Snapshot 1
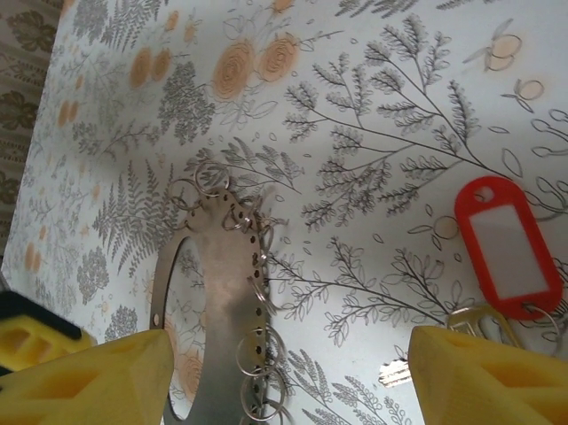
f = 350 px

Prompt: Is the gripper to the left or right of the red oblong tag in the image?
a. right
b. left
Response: b.

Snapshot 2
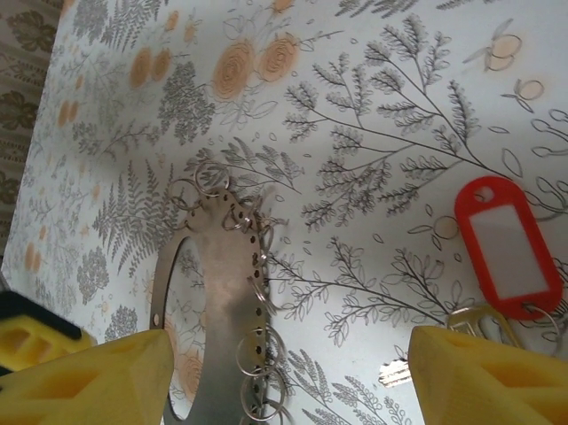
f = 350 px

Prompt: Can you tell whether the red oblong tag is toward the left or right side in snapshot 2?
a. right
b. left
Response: a.

